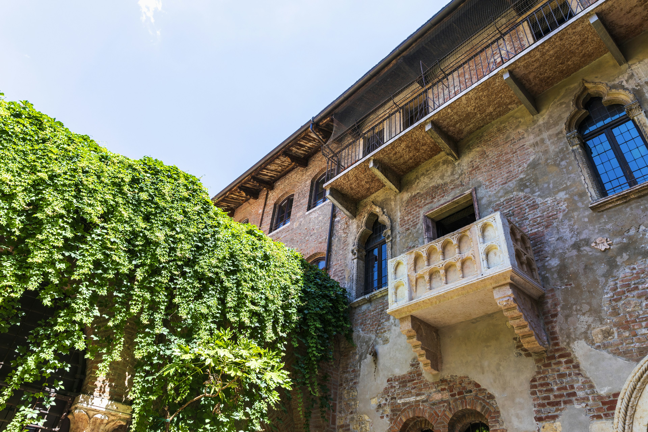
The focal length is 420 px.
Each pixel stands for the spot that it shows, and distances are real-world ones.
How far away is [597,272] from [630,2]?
4.42 metres

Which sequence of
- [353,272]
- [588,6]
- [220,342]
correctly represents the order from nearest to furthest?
[220,342] → [588,6] → [353,272]

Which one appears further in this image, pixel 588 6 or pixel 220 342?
pixel 588 6

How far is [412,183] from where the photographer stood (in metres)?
9.69

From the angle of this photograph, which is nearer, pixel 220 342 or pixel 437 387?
pixel 220 342

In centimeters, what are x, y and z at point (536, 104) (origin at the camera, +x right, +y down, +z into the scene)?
(408, -214, 799)

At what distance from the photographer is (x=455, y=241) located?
6.70 m

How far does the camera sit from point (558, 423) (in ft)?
17.4

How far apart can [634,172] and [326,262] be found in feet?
22.4

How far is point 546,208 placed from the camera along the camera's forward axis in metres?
6.86

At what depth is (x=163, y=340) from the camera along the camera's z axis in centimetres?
654

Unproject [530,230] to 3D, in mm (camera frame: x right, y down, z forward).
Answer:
(3415, 242, 6879)

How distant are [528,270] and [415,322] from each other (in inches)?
76.7

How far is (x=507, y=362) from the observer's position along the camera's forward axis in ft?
20.3

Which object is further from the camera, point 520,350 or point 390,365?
point 390,365

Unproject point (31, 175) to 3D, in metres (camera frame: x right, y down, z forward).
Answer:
(-4.05, -0.56, 5.75)

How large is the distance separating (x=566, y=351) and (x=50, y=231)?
7187 millimetres

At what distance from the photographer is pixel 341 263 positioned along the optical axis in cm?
1040

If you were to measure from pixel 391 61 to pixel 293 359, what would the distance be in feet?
24.2

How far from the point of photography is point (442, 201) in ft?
28.6

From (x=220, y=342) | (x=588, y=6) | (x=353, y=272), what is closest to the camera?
(x=220, y=342)

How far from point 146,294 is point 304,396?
3.84 meters

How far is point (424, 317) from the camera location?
276 inches
